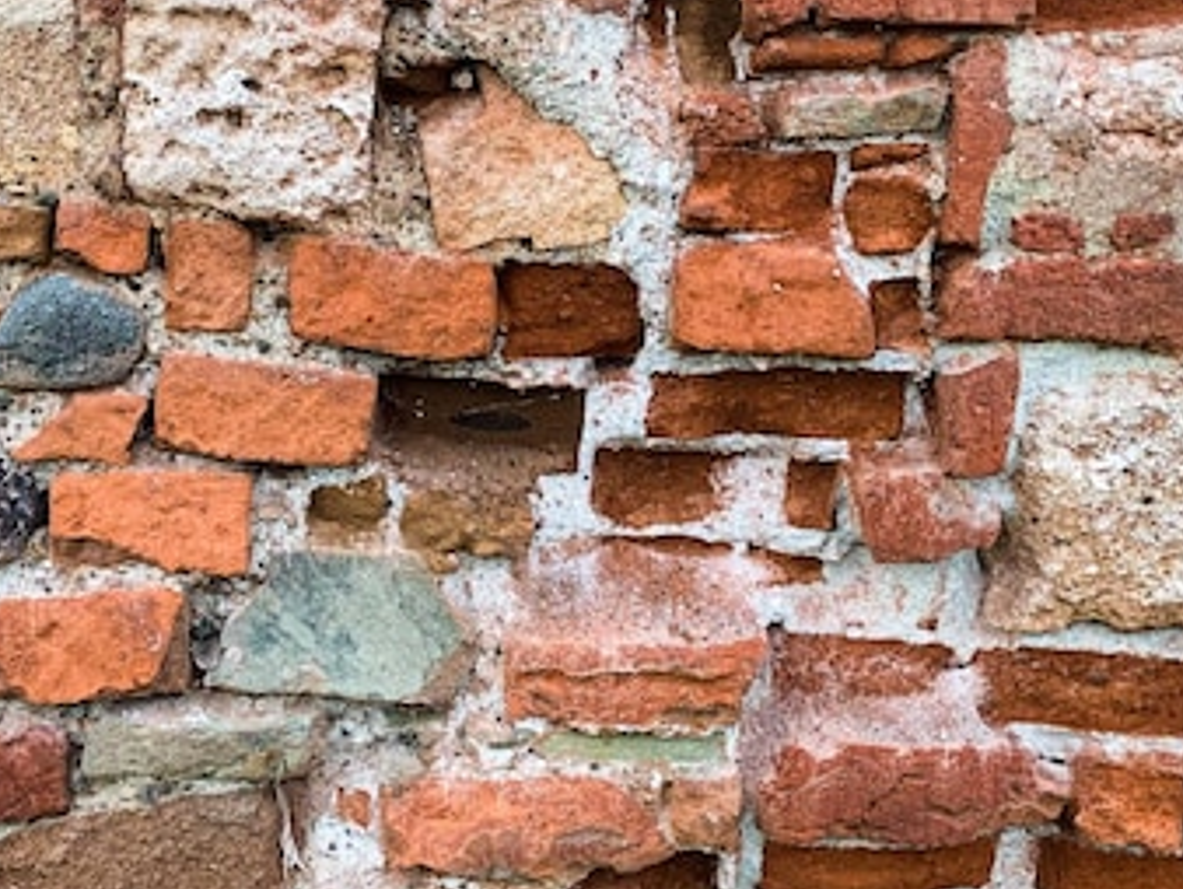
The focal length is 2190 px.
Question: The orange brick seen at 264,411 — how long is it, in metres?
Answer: ~0.14 metres

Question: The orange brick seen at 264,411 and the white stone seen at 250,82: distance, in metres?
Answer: ~0.22 metres

